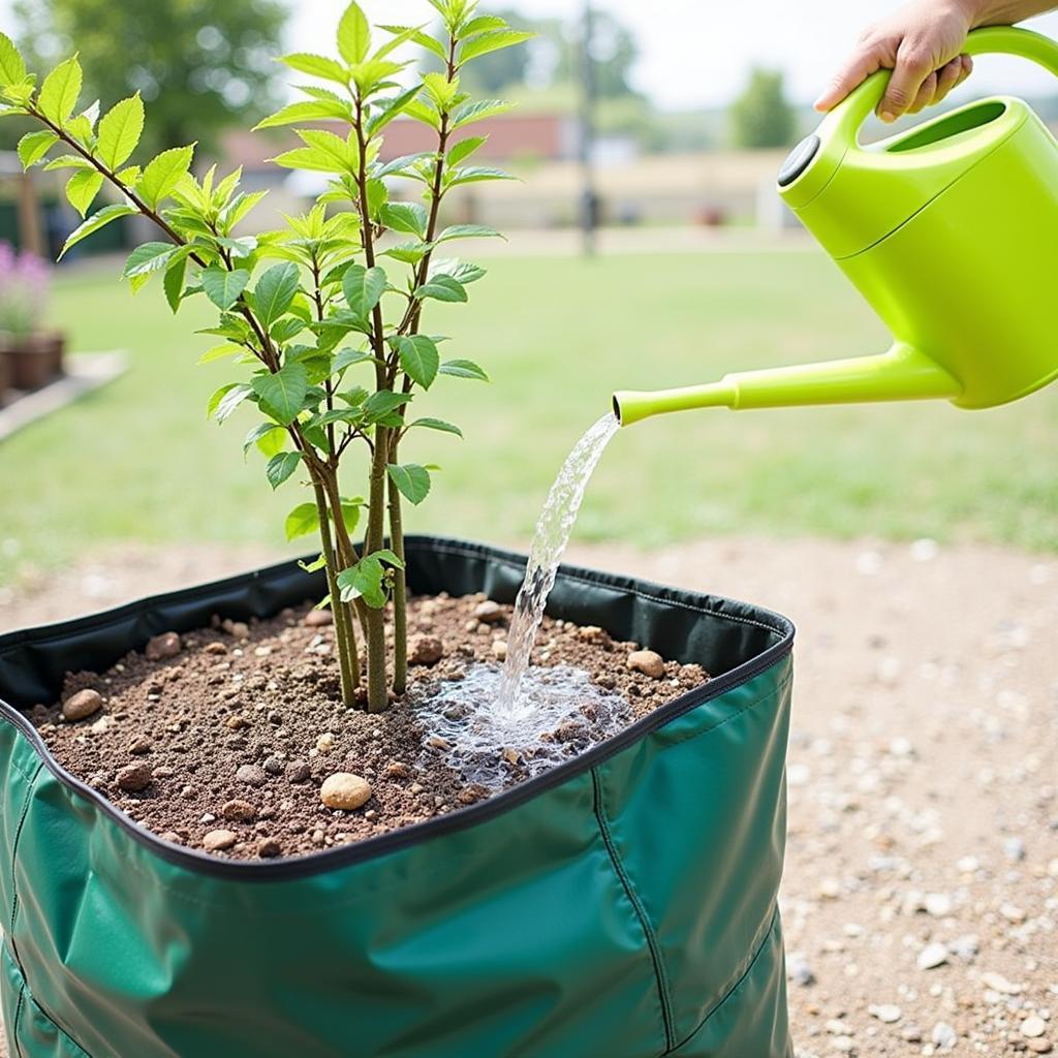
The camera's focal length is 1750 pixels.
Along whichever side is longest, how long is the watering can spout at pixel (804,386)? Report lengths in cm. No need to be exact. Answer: 20 centimetres
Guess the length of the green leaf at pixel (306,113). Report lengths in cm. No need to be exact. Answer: 5 centimetres
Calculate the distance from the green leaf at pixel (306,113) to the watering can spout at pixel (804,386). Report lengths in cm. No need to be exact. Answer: 34 centimetres
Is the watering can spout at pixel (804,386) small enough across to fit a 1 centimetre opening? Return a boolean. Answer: false
